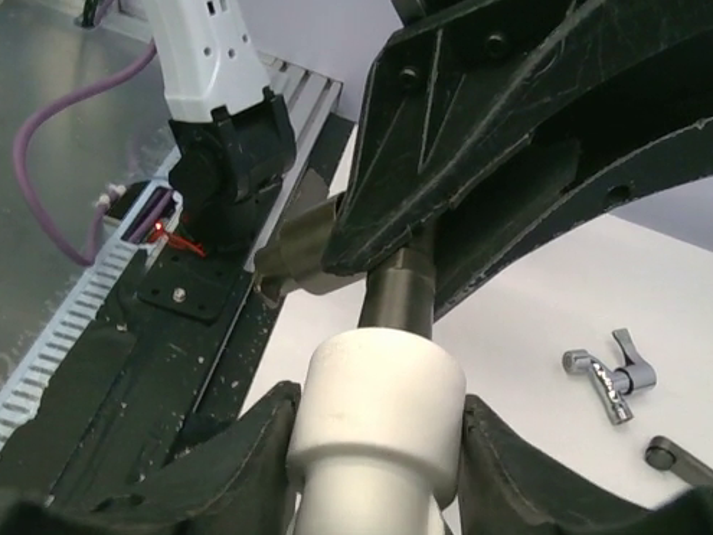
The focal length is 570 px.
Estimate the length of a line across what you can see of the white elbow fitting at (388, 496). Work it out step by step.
Actual size ≈ 3.1 cm
Opposite edges: (303, 496), (453, 496)
Size in the image = 453 − 303 = 150 px
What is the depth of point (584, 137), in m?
0.169
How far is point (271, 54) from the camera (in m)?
0.717
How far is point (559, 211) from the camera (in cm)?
16.5
